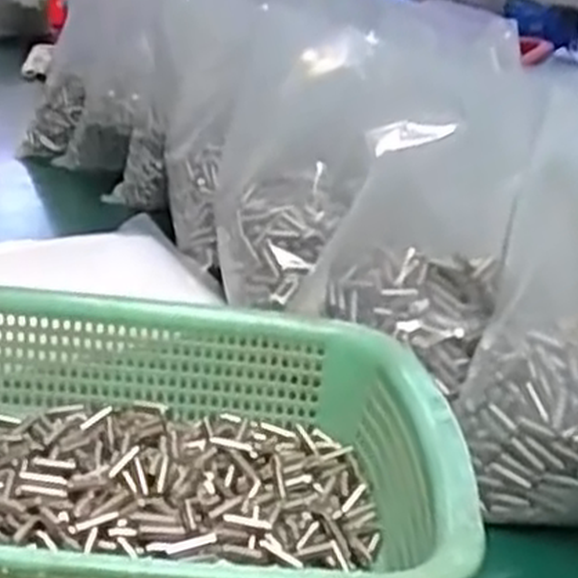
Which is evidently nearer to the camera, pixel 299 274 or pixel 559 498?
pixel 559 498

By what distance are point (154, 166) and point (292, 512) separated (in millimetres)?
484

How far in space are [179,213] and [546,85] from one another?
0.352 m

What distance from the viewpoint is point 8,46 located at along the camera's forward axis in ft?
5.177

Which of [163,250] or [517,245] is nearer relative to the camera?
[517,245]

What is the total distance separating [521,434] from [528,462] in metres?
0.014

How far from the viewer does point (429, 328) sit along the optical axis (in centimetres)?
53.0

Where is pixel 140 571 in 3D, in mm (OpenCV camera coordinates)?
(-50, 95, 316)

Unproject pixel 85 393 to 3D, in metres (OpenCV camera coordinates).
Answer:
(-0.115, 0.059, 0.519)

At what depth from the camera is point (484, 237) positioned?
540mm

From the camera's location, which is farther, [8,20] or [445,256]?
[8,20]

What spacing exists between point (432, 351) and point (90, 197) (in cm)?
50.9

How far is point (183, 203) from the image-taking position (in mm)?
767

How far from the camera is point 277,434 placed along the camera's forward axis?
20.63 inches

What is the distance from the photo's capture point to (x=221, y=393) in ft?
1.721

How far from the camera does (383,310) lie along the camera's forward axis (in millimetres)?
531

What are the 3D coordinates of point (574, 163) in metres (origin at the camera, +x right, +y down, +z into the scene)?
(0.136, -0.060, 0.451)

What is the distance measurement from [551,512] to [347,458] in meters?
0.104

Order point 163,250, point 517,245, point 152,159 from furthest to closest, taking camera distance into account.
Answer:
1. point 152,159
2. point 163,250
3. point 517,245

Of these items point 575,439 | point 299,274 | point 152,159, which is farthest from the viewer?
point 152,159

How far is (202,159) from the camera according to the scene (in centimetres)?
76.1

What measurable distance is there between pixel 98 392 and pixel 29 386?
3.9 cm

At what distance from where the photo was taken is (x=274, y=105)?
0.666m
